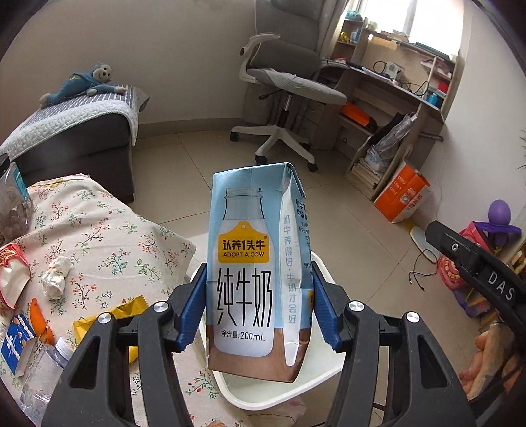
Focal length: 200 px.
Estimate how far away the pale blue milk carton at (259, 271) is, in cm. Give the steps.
Physical span ≈ 5.3 cm
Edges: (207, 271), (311, 272)
Apparent span = √((311 − 207)² + (272 − 271)²) = 104 px
Distance = focal length × physical span ÷ apparent span = 200 × 5.3 ÷ 104 = 10.2 cm
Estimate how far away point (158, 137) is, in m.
1.063
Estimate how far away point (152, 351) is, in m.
0.049
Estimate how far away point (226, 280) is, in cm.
9.8
